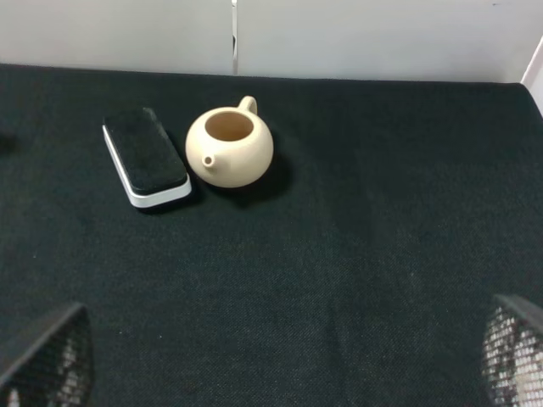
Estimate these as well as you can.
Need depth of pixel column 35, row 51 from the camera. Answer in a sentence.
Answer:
The camera is 644 millimetres from pixel column 35, row 51.
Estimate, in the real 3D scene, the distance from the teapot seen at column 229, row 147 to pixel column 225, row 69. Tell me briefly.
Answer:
About 224 millimetres.
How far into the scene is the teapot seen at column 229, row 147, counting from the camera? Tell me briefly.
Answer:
474 millimetres.
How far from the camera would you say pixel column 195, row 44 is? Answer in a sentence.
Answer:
Its depth is about 637 millimetres.
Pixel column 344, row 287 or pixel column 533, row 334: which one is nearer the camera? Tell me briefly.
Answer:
Pixel column 533, row 334, by the look of it.
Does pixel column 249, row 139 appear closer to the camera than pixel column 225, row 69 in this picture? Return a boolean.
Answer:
true
